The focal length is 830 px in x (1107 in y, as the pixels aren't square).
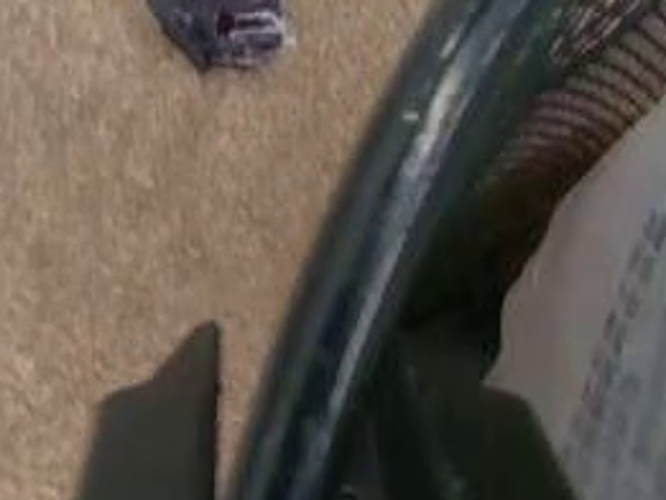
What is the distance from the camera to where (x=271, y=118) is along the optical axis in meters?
0.363

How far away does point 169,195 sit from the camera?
35.5cm

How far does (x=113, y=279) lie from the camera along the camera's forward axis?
1.141 ft

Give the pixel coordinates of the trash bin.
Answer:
[440,202]

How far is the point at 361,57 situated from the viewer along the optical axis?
0.367m

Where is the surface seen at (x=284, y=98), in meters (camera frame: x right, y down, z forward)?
(-0.022, -0.048, 0.364)

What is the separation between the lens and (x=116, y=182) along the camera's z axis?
1.163 feet

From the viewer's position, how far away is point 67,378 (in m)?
0.339

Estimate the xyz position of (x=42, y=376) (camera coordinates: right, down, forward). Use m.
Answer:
(-0.123, 0.040, 0.339)

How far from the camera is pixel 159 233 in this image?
0.352 metres

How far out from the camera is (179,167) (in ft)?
1.172
